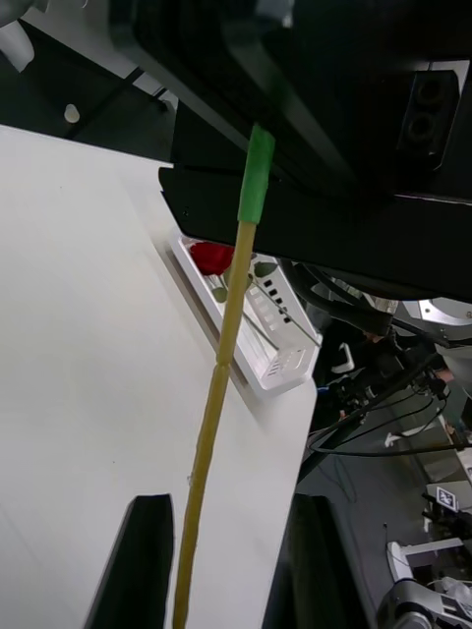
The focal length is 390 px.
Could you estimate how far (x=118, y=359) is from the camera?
487 mm

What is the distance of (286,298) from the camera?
925 mm

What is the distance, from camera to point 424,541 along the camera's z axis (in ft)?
13.895

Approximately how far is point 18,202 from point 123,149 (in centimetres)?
219.1

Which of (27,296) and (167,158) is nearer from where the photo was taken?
(27,296)

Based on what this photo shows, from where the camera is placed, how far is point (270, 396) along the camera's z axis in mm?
716

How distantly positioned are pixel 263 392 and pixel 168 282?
0.264m

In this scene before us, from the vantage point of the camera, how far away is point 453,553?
3.979 m

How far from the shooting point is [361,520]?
299.7 cm

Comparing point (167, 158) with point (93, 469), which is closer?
point (93, 469)

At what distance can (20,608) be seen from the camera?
282mm

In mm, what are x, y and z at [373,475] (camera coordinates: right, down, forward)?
(1377, 1591, 3791)

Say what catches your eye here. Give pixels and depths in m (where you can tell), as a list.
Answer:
- stem (221,373)
- red flower (210,257): 0.742 m

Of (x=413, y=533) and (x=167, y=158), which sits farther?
(x=413, y=533)

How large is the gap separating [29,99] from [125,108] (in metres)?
1.026

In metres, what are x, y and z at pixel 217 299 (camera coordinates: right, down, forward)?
(-0.033, -0.031, 0.786)

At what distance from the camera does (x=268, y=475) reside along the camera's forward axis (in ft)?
2.200

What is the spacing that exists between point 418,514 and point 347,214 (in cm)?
553.7
